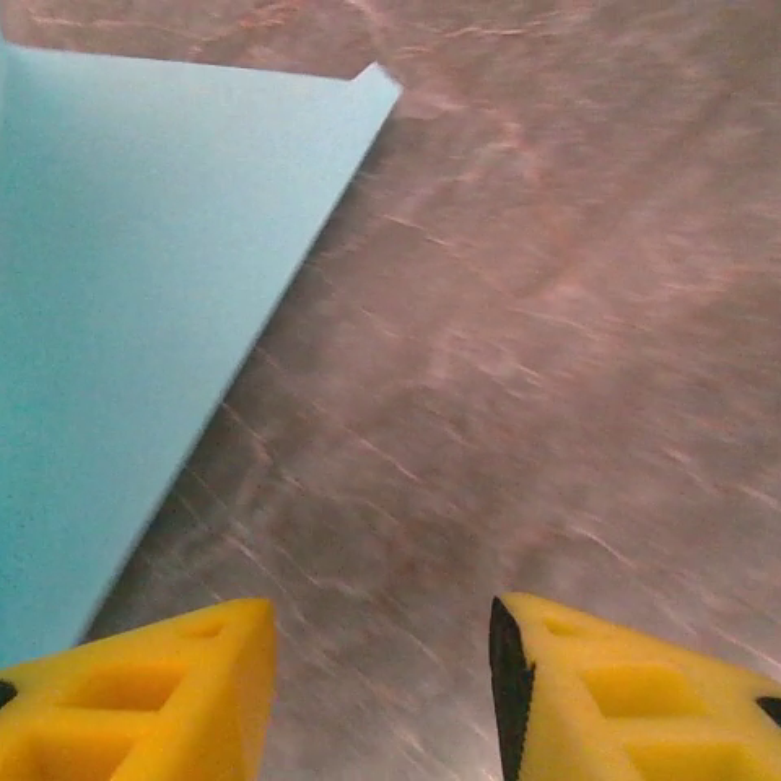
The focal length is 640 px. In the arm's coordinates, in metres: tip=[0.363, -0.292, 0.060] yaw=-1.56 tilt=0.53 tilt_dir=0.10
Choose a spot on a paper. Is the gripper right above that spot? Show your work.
Paper: at (155, 199)
Going straight down, the gripper lands at: (386, 568)
Error right in the picture ≈ -0.052 m
Error up in the picture ≈ 0.086 m
Picture right, in the arm's axes = (cos(yaw), sin(yaw)) = (cos(-1.56), sin(-1.56)) = (0.011, -1.000)
Picture up, in the arm's axes = (-sin(yaw), cos(yaw)) = (1.000, 0.011)
Move = error right * picture right + error up * picture up = -0.052 * (0.011, -1.000) + 0.086 * (1.000, 0.011) = (0.085, 0.053) m
New position = tip + move = (0.363, -0.292) + (0.085, 0.053) = (0.448, -0.239) m
Distance to move = sqrt(0.085^2 + 0.053^2) = 0.100 m
Lined up (within 0.02 m)? 0.100 >= 0.02, so no
